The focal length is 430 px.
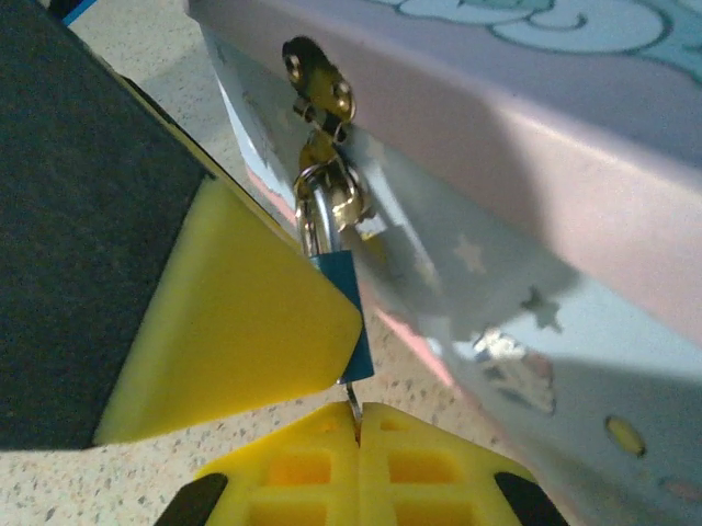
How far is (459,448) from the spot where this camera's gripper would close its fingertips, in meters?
0.028

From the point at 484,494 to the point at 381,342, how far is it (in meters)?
0.103

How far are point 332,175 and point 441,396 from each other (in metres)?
0.088

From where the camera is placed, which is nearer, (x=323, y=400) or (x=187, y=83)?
(x=323, y=400)

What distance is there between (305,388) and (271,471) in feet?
0.050

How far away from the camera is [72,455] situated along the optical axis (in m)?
0.191

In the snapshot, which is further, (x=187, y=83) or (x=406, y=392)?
(x=187, y=83)

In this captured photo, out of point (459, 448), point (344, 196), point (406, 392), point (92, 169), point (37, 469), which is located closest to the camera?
point (92, 169)

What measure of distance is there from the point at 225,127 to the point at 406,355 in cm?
19.3

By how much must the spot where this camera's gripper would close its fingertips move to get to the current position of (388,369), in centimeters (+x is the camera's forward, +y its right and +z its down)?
(6.2, 1.2, 0.2)

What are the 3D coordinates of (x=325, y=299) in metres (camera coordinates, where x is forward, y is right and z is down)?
(0.066, -0.004, 0.005)

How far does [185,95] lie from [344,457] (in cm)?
31.0

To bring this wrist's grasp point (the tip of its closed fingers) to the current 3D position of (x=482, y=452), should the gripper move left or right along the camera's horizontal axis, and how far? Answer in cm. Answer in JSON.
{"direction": "right", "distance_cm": 2.0}

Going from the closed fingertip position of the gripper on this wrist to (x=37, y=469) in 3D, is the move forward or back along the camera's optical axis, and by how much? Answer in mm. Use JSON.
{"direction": "forward", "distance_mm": 102}

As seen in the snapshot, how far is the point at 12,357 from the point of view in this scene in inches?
1.82

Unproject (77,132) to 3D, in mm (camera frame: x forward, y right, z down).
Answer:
(48, -31, -15)

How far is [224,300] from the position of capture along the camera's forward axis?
0.053m

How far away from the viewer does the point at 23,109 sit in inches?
1.79

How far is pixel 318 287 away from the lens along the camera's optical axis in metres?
0.064

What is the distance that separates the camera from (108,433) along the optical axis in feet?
0.163

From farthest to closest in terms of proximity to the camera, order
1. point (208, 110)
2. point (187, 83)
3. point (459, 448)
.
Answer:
point (187, 83) → point (208, 110) → point (459, 448)

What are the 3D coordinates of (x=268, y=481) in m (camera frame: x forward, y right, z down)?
(0.068, -0.013, 0.034)

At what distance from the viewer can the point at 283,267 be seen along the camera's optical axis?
5.8cm

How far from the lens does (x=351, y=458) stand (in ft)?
0.223

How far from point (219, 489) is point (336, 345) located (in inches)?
1.05

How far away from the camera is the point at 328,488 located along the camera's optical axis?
6.1cm

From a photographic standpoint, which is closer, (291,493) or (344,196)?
(291,493)
